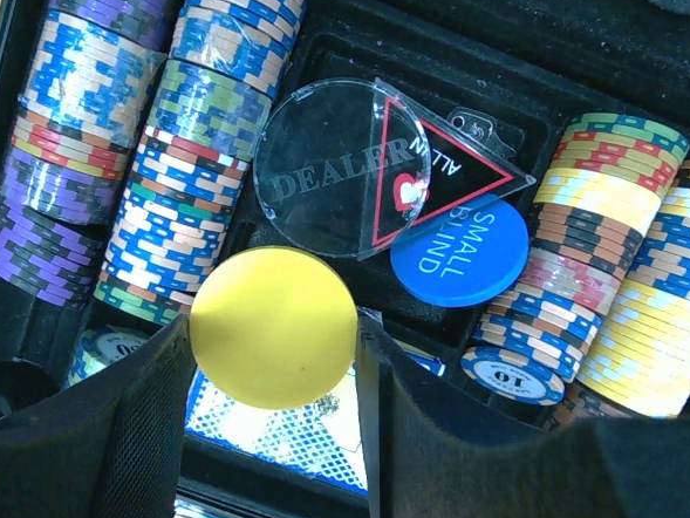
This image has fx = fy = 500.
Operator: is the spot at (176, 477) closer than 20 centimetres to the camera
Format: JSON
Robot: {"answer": true}
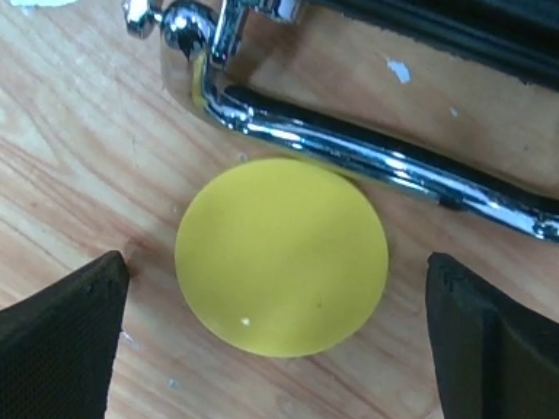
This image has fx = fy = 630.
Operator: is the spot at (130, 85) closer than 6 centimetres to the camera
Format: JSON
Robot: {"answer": false}
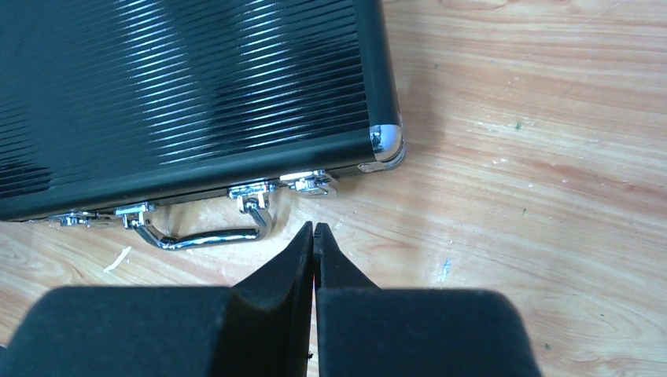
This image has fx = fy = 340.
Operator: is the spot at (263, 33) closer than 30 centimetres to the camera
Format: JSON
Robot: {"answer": true}
